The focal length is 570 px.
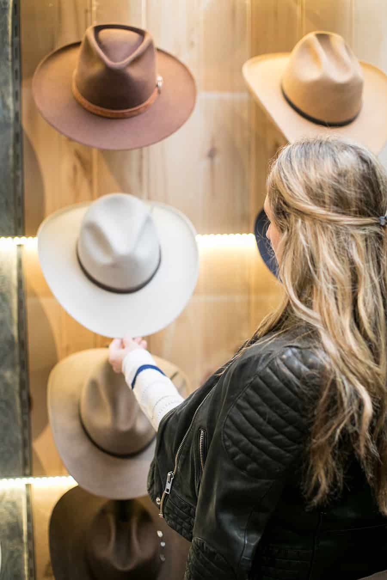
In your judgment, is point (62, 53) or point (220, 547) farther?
point (62, 53)

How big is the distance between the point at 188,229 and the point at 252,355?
3.33 feet

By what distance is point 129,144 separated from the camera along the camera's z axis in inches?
66.4

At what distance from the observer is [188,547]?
68.2 inches

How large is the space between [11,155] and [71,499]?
117cm

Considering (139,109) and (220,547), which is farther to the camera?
(139,109)

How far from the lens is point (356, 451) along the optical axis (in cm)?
86

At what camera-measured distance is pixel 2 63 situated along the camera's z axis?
1822 millimetres

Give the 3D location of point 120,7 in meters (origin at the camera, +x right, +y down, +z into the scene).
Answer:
(-0.25, -0.96, 1.93)

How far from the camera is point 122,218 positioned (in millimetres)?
1642

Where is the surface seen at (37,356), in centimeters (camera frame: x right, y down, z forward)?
(-53, 23, 195)

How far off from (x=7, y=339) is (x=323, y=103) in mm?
1241

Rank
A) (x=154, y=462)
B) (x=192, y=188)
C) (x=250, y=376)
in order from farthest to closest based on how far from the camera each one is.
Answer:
(x=192, y=188), (x=154, y=462), (x=250, y=376)

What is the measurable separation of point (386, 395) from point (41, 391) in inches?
53.6

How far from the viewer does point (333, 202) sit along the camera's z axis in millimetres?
901

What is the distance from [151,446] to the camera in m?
1.81

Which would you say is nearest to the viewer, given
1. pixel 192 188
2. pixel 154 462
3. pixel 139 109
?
pixel 154 462

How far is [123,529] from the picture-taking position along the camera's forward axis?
5.82ft

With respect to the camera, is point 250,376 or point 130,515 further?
point 130,515

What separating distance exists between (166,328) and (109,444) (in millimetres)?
465

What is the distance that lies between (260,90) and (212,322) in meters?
0.79

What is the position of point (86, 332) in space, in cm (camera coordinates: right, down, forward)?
(-37, 15, 197)

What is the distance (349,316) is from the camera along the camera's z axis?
861 millimetres
